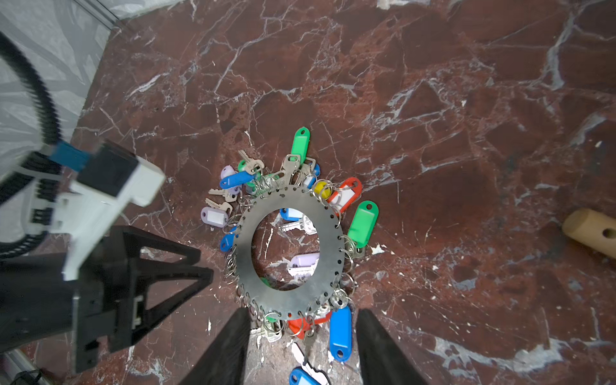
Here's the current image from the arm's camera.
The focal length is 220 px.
| TCP centering move for the long green tag at (300, 141) | 0.004 meters right; 0.019 meters up |
| TCP centering move for the blue tag at (340, 333) | 0.042 meters right; 0.122 meters down |
| axial distance tip to the yellow tag at (322, 188) | 0.166 meters |
| lateral correction for the yellow tag at (322, 188) | right |
| sideways move to the broad green tag at (363, 221) | 0.070 meters right |
| jaw tip to the red tag at (346, 193) distance | 0.163 meters |
